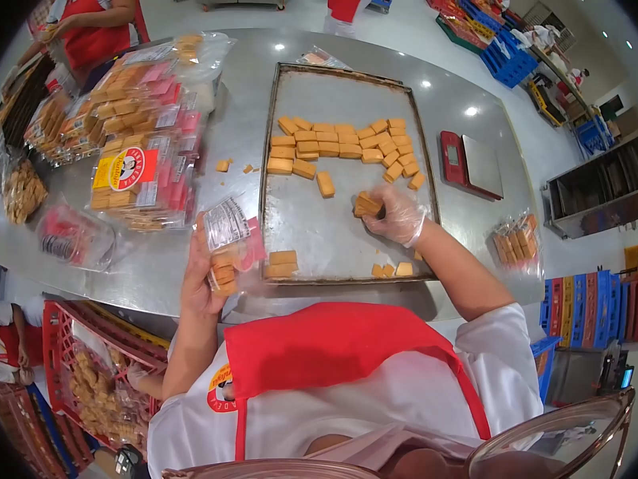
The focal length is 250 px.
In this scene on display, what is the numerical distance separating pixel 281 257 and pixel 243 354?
16.2 centimetres

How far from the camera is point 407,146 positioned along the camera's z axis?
0.432 m

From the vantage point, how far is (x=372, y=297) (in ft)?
1.402

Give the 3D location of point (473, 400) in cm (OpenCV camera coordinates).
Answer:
(14.1, 14.8, 15.4)

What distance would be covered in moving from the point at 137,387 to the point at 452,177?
3.797 feet

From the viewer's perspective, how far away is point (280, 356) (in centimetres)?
22.5

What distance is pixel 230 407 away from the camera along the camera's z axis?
18.0cm

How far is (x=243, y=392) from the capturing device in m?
0.190

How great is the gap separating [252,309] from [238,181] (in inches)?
8.94

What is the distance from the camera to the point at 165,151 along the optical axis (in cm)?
27.4

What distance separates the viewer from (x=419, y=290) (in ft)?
1.457

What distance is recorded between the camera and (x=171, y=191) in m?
0.297

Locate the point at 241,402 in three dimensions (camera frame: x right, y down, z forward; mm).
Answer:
(-73, 151, 182)

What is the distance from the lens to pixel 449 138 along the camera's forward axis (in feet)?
1.667

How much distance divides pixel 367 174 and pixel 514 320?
34.6 cm

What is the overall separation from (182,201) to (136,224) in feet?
0.292

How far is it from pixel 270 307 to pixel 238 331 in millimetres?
127

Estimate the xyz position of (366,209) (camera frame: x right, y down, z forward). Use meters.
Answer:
(0.073, -0.047, 0.375)

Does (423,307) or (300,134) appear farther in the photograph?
(423,307)
